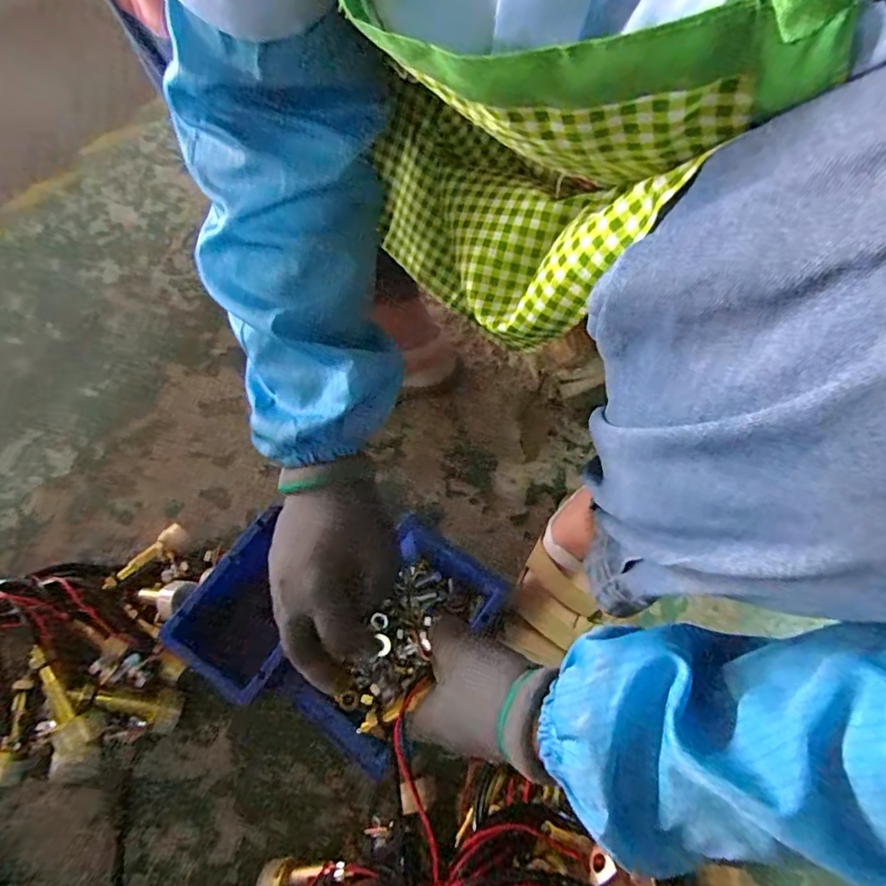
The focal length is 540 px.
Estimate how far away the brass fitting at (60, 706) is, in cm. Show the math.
Opposite edges: (31, 652), (98, 736)
Real size ≈ 8.4 cm
Size in the image = √((98 − 31)² + (736 − 652)²) = 107 px
Depth = focal length × real size / size in the image = 540 × 8.4 / 107 = 42.4 cm
